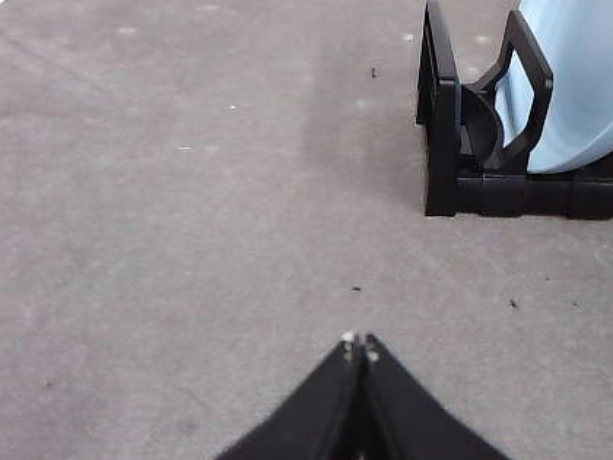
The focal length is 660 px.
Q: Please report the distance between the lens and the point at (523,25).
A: 37.0 centimetres from the camera.
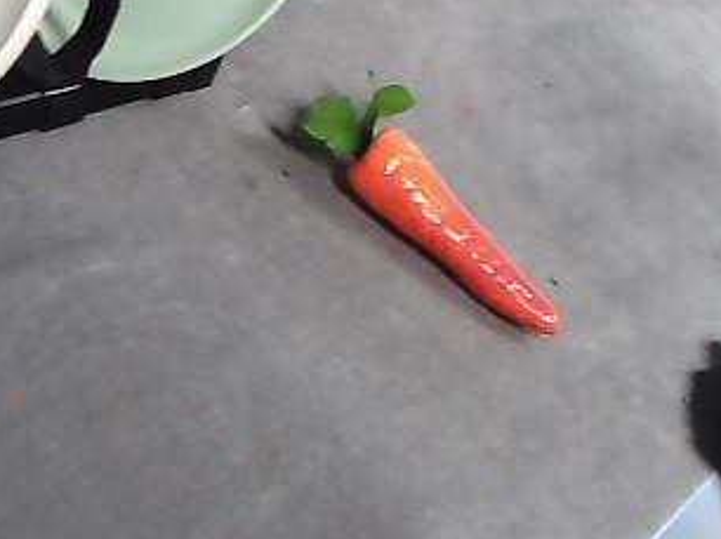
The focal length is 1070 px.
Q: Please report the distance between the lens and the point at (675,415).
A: 58.4 centimetres from the camera.
